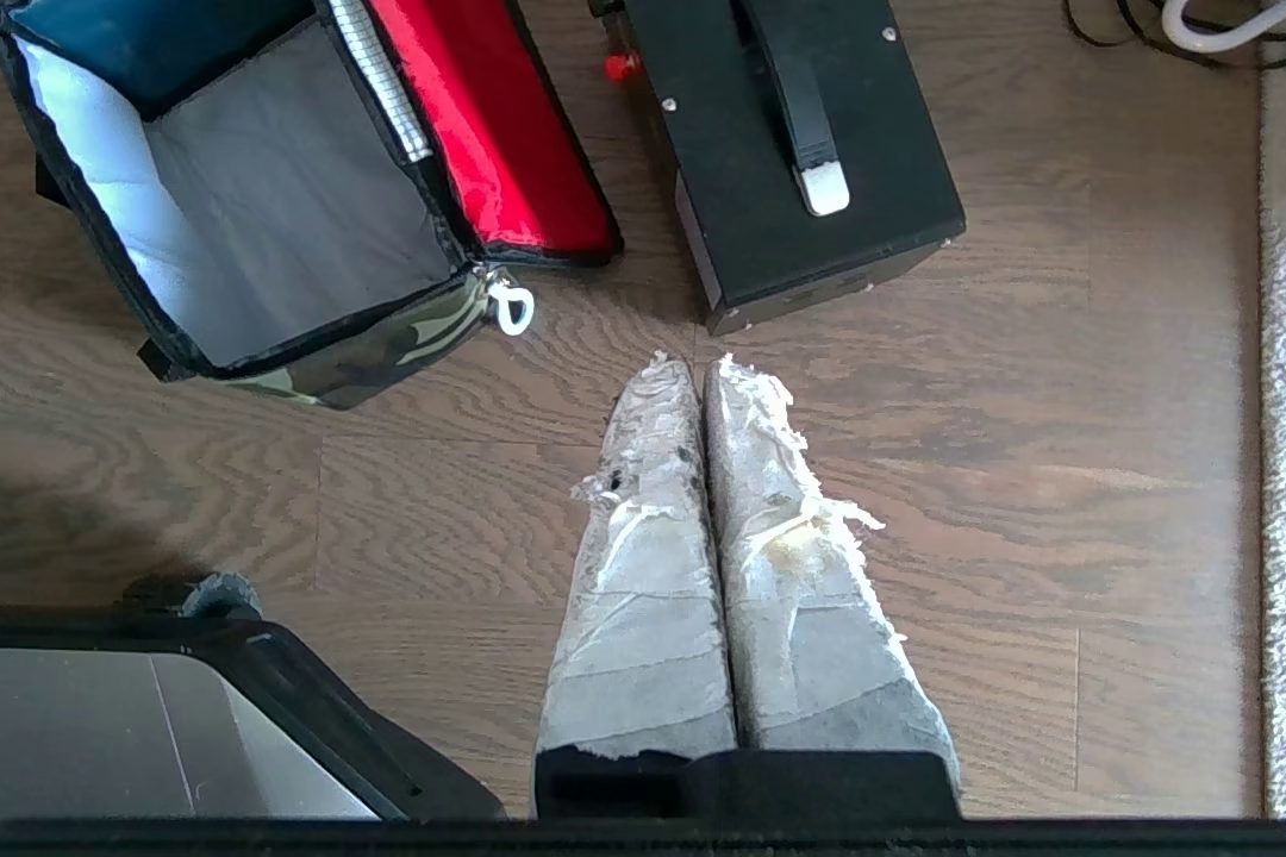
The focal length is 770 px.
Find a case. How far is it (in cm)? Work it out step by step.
Position in the image: (819, 239)
Endpoints: (676, 166), (924, 101)
Span in pixels = √((924 − 676)² + (166 − 101)²) = 256 px
Actual span ≈ 16.1 cm
Distance = focal length × actual span / span in pixels = 770 × 16.1 / 256 = 48.4 cm
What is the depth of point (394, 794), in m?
0.390
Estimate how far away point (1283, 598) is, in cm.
60.5
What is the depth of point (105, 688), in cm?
36.7
